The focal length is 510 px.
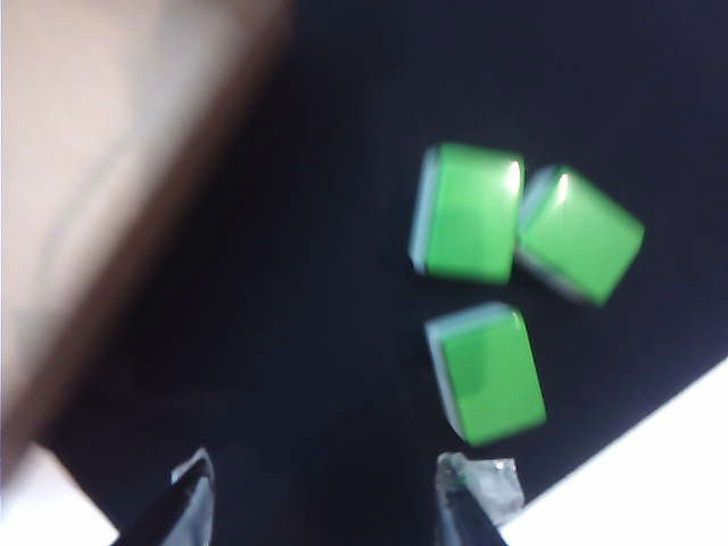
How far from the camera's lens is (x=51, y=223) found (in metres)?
0.175

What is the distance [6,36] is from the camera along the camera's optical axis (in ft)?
0.561

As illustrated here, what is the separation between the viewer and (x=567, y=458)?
8.84 inches

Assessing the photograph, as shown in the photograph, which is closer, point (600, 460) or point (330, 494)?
point (330, 494)

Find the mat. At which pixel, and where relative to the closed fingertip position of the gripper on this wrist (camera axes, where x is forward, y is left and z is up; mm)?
(286,286), offset (99, 24, 34)

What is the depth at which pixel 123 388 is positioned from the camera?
7.24 inches

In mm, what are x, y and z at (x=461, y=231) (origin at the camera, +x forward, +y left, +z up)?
(184, -31, 15)

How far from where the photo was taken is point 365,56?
197mm

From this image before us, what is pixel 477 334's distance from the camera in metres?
0.188

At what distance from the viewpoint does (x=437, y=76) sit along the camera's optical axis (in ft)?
0.666

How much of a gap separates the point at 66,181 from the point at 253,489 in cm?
12.9

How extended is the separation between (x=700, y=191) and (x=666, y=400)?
3.73 inches

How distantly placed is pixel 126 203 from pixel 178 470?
9.8 centimetres

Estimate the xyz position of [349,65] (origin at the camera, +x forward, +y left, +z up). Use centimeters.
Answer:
(19.6, 0.9, 7.9)

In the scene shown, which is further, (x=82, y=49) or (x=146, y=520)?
(x=82, y=49)

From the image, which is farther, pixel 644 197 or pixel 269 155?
pixel 644 197

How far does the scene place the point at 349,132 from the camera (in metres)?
0.197

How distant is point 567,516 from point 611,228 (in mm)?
130
